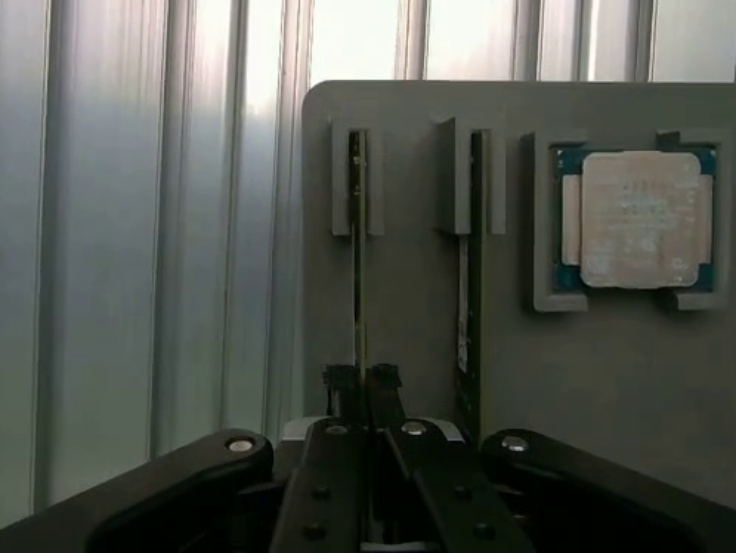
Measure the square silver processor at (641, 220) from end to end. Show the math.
Actual size ≈ 4.7 cm
Edges: (565, 220), (710, 220)
Size in the image = 710 - 565 = 145 px
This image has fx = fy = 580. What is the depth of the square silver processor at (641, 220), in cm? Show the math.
Distance = focal length * actual size / size in the image = 580 * 4.7 / 145 = 18.8 cm
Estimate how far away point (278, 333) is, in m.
0.201
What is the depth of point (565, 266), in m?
0.185
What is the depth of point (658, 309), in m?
0.196
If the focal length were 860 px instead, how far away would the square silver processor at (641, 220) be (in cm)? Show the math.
Distance = focal length * actual size / size in the image = 860 * 4.7 / 145 = 27.9 cm
